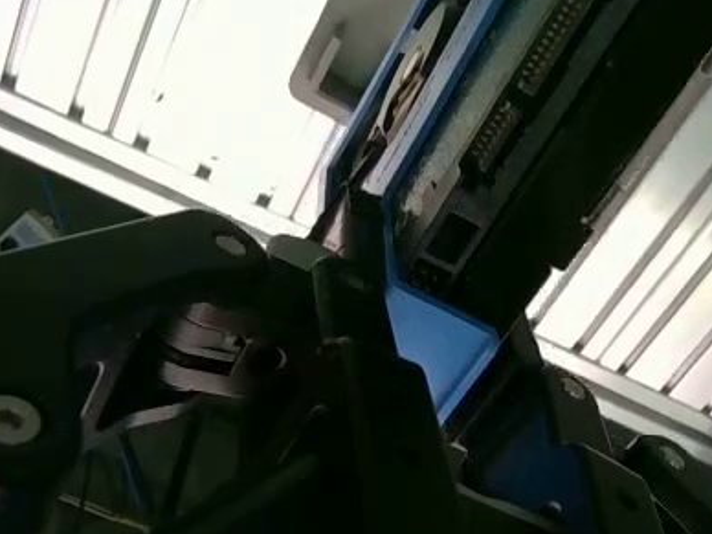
ok so point (x=380, y=395) and point (x=298, y=123), which one is further away from the camera in this shot
Answer in a sentence. Answer: Point (x=298, y=123) is more distant.
ok so point (x=151, y=13) and point (x=410, y=314), which one is further away from the camera in this shot
Answer in a sentence. Answer: Point (x=151, y=13) is more distant.
ok so point (x=307, y=59) and point (x=441, y=180), which one is further away from the camera in this shot
Answer in a sentence. Answer: Point (x=307, y=59) is more distant.
What is the direct line distance between point (x=151, y=13) and point (x=410, y=314)? Tell me briefly. Answer: Just about 0.351 m.
Estimate the distance between the camera and point (x=487, y=413). Tell me briefly. Answer: Roughly 0.132 m from the viewpoint.
How distant is point (x=298, y=123) from point (x=487, y=413)? Tell me briefly. Answer: Estimated: 0.330 m.
